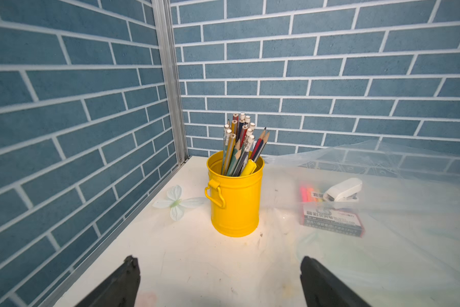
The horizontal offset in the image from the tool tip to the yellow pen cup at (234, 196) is twenty-one millimetres to the right.
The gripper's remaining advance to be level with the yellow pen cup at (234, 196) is one hundred forty millimetres.
